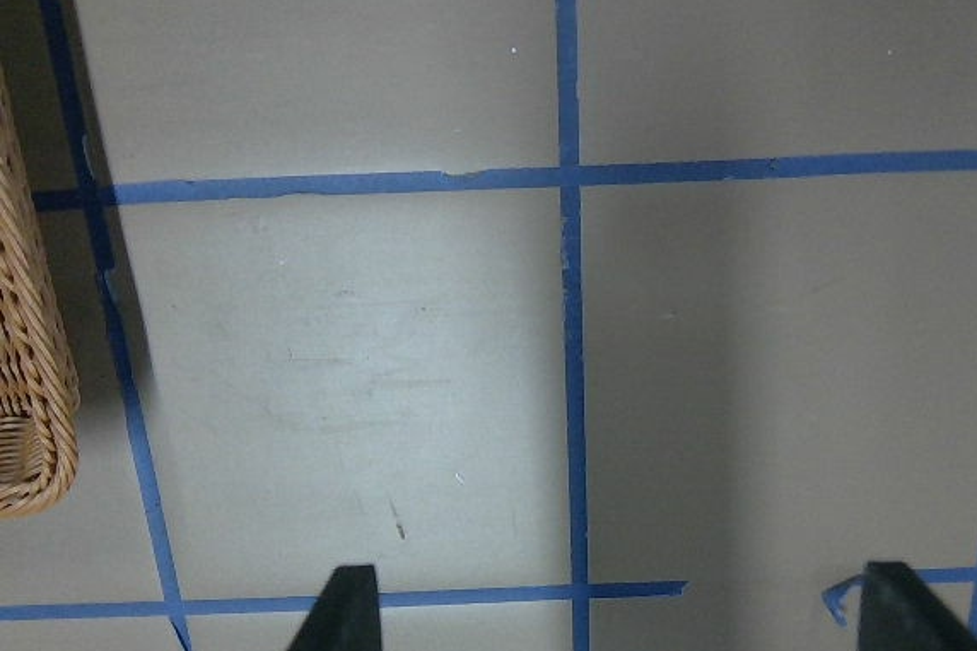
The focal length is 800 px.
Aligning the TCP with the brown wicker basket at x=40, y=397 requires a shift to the left.
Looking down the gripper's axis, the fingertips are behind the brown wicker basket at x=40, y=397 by 202 mm.
